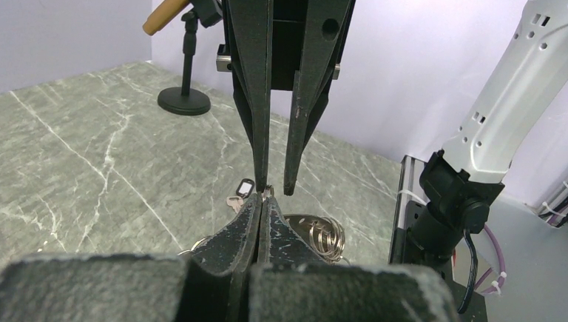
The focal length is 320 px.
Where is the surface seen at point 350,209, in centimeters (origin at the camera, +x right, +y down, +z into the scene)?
(10.8, 7.9, 52.4)

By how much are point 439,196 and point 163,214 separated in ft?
1.18

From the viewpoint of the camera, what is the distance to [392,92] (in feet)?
2.24

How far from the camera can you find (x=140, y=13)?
77.4cm

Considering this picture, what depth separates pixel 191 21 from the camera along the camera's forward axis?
0.58 meters

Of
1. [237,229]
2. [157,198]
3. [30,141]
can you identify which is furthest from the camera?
[30,141]

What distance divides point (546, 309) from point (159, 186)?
0.56 metres

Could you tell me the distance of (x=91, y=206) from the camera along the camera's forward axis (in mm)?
396

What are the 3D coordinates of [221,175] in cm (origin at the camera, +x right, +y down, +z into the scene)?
(-10.1, 2.3, 51.2)

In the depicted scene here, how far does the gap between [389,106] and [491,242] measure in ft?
1.07

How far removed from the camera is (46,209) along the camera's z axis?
374mm

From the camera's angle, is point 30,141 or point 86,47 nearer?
point 30,141

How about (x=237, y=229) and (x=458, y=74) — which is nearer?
(x=237, y=229)

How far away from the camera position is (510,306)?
1.400ft

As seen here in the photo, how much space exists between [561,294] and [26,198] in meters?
0.74

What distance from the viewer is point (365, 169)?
64.4 centimetres

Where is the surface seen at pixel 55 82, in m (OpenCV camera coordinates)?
(-0.461, -0.158, 0.628)

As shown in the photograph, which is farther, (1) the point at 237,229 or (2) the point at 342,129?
(2) the point at 342,129

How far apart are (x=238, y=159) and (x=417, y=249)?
318 millimetres

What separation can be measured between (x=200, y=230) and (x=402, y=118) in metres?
0.50

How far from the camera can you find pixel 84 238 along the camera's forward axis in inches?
13.98

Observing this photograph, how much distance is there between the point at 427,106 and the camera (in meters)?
0.67

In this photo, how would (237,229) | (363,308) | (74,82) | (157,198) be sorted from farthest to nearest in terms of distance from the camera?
(74,82) > (157,198) > (237,229) > (363,308)
